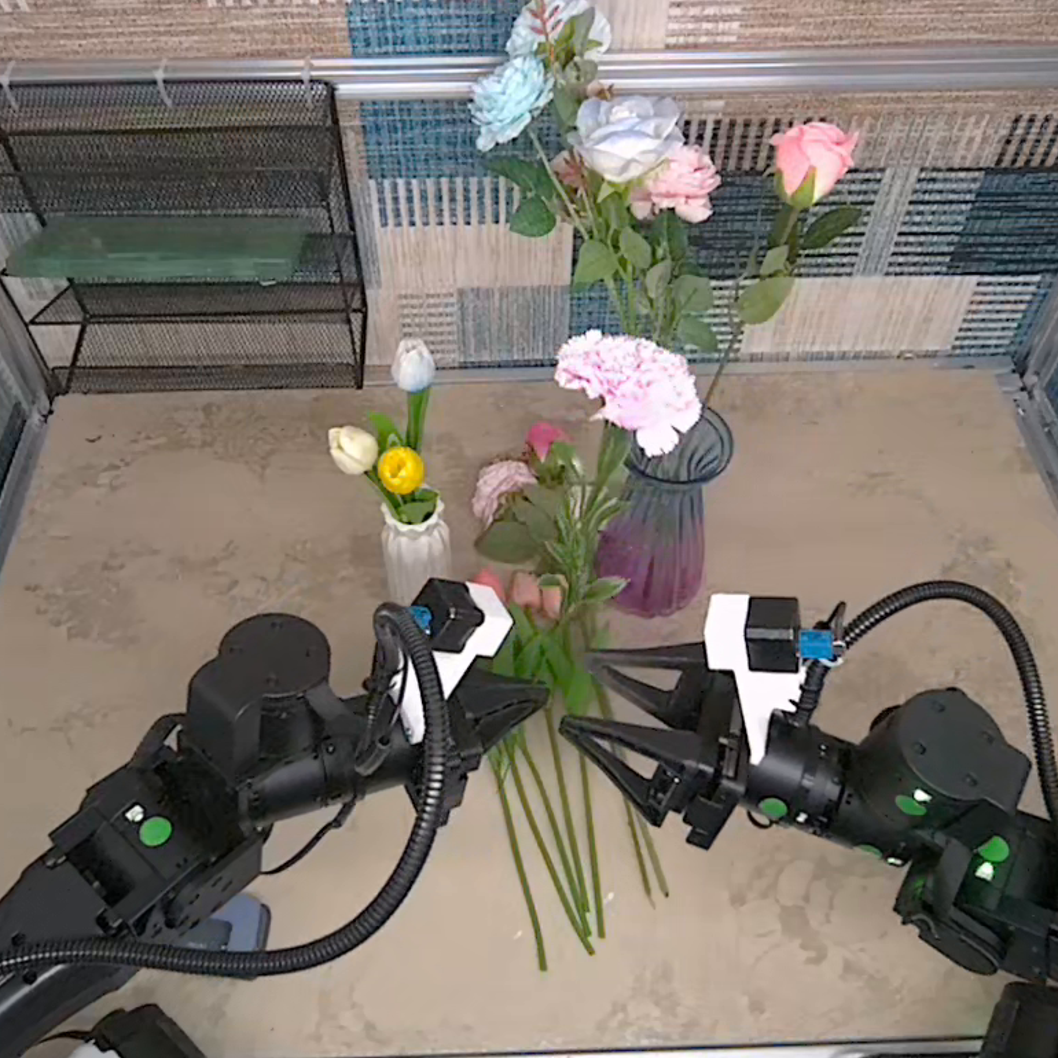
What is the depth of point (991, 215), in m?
1.122
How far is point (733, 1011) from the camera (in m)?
0.807
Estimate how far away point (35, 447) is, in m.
1.233
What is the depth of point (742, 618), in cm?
53.9
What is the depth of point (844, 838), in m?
0.578
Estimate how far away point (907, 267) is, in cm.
117.8
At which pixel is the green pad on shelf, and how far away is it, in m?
(61, 248), 1.001 m
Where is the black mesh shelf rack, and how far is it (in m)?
(138, 230), 1.088 m
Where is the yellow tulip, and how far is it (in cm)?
(401, 470), 73.7 cm
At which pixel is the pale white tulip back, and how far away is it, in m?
(412, 366), 0.814 m
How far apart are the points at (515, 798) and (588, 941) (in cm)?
13.0
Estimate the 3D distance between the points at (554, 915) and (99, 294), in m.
0.805
